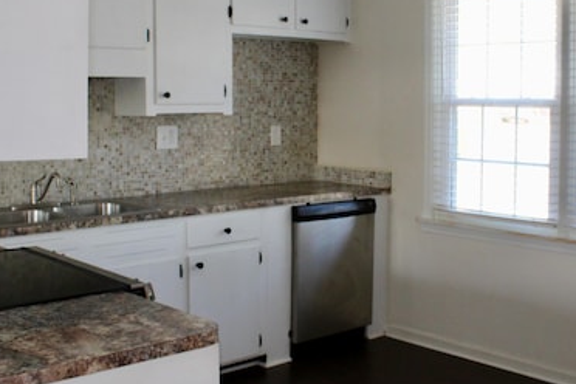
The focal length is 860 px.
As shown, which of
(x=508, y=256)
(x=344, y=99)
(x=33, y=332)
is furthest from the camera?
(x=344, y=99)

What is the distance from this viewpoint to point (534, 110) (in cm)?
406

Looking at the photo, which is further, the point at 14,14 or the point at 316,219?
the point at 316,219

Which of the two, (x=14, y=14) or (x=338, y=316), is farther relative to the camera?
(x=338, y=316)

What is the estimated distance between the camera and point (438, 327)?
4601mm

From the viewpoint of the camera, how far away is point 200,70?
4240 mm

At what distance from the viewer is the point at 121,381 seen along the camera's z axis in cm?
174

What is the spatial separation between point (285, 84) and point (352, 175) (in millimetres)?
667

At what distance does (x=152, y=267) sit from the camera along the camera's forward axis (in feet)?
12.7

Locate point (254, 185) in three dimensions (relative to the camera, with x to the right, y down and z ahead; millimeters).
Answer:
(-191, -41, 4951)

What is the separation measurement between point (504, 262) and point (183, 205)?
5.28 feet

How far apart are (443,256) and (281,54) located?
1503mm

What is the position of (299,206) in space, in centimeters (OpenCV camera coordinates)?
(6, 7, 439)

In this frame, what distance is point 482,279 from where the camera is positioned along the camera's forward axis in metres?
4.37

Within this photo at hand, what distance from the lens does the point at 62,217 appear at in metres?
4.08

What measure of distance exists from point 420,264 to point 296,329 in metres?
0.79

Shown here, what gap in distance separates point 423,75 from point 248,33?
959 mm

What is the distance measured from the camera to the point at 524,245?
415 cm

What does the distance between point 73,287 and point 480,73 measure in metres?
2.71

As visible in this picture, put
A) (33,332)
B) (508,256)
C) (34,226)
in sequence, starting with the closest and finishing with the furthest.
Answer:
(33,332)
(34,226)
(508,256)

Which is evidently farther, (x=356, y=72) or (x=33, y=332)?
(x=356, y=72)

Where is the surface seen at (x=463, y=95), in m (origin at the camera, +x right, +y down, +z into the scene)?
(0.90, -0.50, 4.37)

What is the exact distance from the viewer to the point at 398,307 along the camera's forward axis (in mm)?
4817
